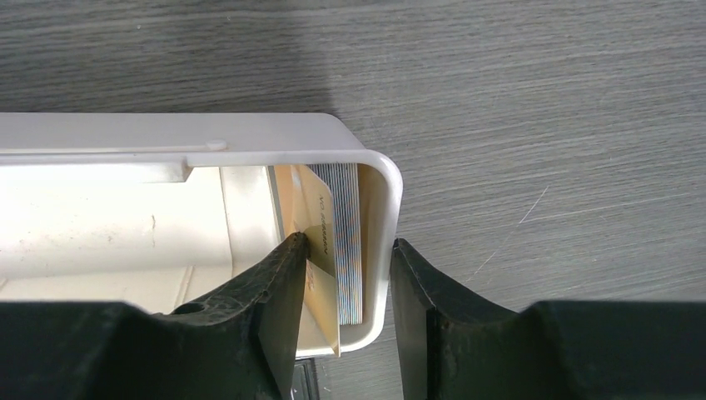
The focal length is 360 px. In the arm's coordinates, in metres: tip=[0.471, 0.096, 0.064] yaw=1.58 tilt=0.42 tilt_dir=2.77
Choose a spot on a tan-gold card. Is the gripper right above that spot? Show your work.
Tan-gold card: at (302, 189)
Where the gripper would land: (347, 242)
Offset right in the picture ~ -0.017 m
Offset up in the picture ~ 0.021 m
Picture right, in the arm's axes = (cos(yaw), sin(yaw)) = (cos(1.58), sin(1.58)) = (-0.009, 1.000)
Picture up, in the arm's axes = (-sin(yaw), cos(yaw)) = (-1.000, -0.009)
Move = offset right * picture right + offset up * picture up = -0.017 * (-0.009, 1.000) + 0.021 * (-1.000, -0.009) = (-0.021, -0.017) m
Target = tip + move = (0.471, 0.096) + (-0.021, -0.017) = (0.450, 0.079) m
Distance to move = sqrt((-0.021)**2 + (-0.017)**2) = 0.027 m
Lined up (within 0.02 m)? 0.027 >= 0.02, so no
